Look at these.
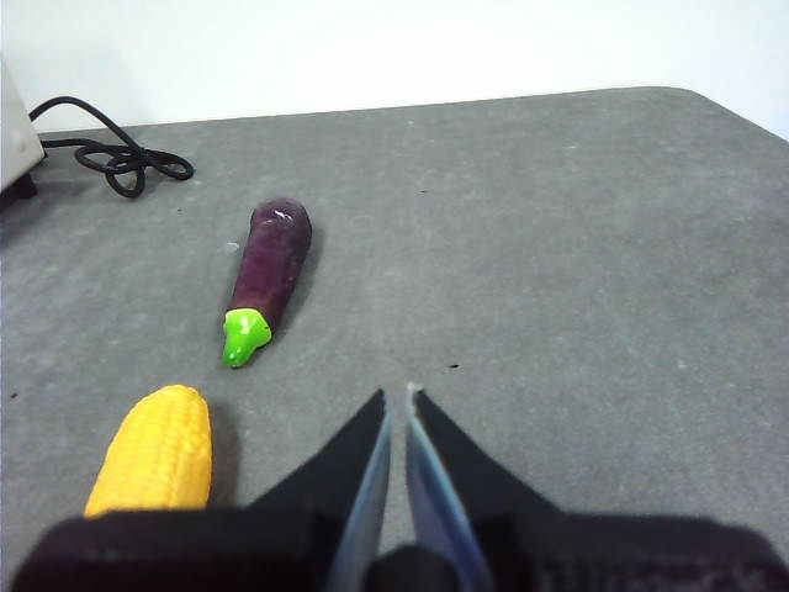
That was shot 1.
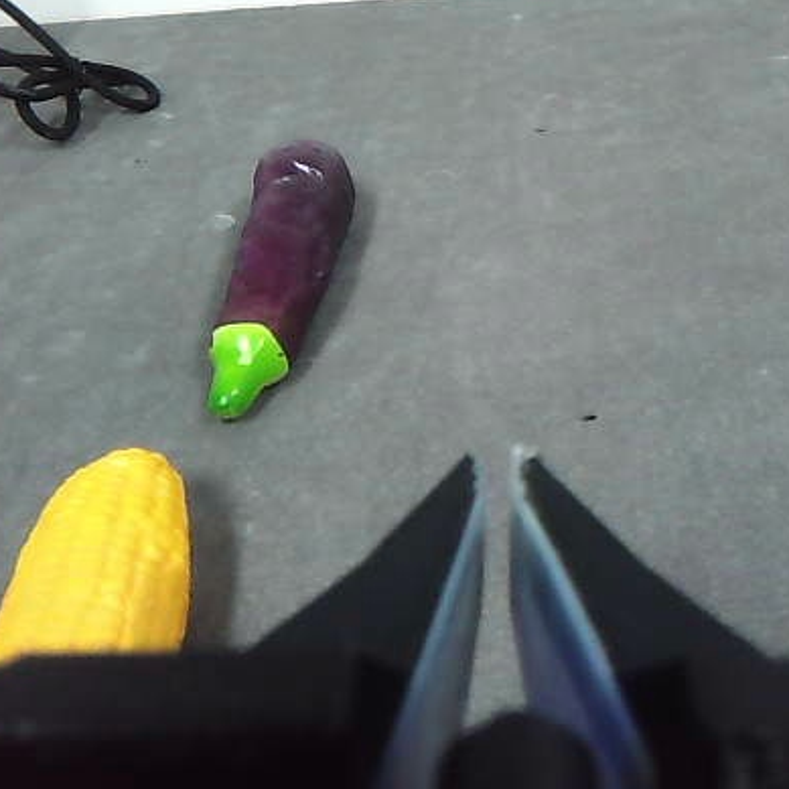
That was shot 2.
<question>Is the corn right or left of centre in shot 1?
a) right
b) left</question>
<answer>b) left</answer>
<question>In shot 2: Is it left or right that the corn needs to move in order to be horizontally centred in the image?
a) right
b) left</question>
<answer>a) right</answer>
